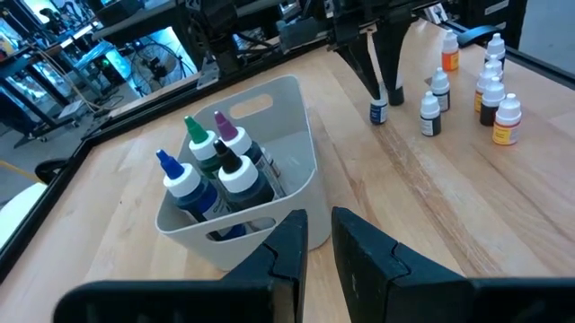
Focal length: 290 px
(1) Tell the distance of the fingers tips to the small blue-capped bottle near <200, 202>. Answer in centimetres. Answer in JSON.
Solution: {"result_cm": 15.4}
